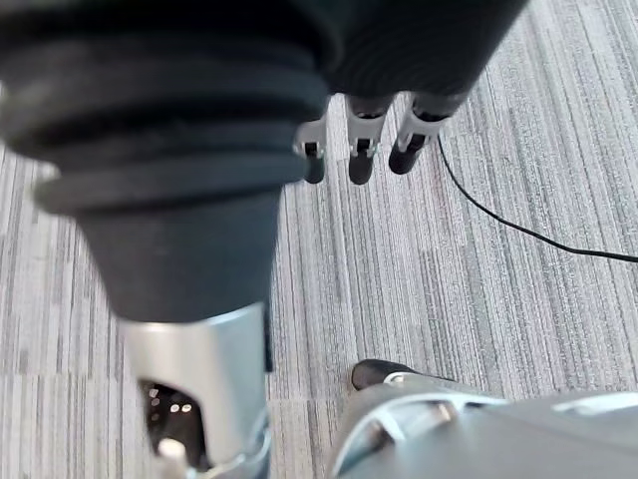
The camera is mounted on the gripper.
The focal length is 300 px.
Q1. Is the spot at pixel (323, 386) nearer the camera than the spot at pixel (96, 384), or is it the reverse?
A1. The spot at pixel (323, 386)

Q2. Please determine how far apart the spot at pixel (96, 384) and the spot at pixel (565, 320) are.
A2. Approx. 92.5 centimeters

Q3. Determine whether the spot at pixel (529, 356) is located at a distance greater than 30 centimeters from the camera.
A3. Yes

